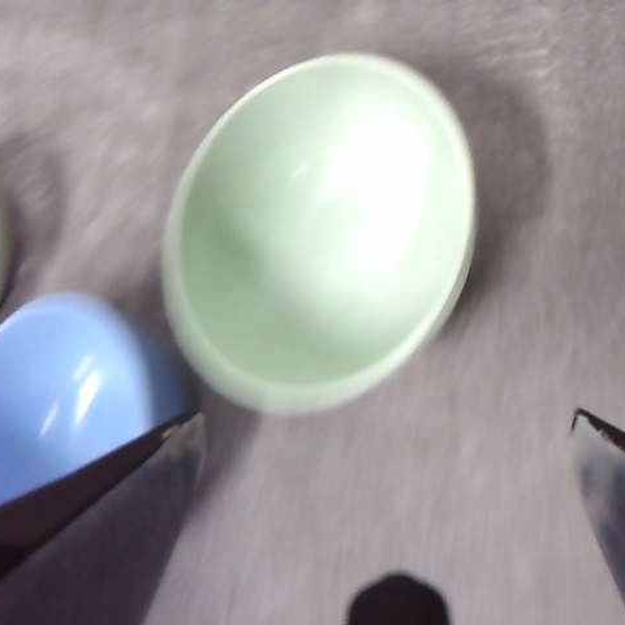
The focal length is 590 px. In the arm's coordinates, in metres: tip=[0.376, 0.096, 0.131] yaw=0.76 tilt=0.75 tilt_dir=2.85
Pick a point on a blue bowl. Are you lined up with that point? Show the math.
Blue bowl: pixel (54, 391)
Spot straight below the gripper: (505, 445)
Error right in the image ≈ -0.239 m
Error up in the image ≈ 0.027 m
Image right, in the arm's axes = (cos(yaw), sin(yaw)) = (cos(0.76), sin(0.76)) = (0.725, 0.689)
Image up, in the arm's axes = (-sin(yaw), cos(yaw)) = (-0.689, 0.725)
Move = error right * image right + error up * image up = -0.239 * (0.725, 0.689) + 0.027 * (-0.689, 0.725) = (-0.192, -0.145) m
Goal = tip + move = (0.376, 0.096) + (-0.192, -0.145) = (0.184, -0.049) m
Length of the move = sqrt((-0.192)^2 + (-0.145)^2) = 0.241 m
Lined up (within 0.02 m)? 0.241 >= 0.02, so no
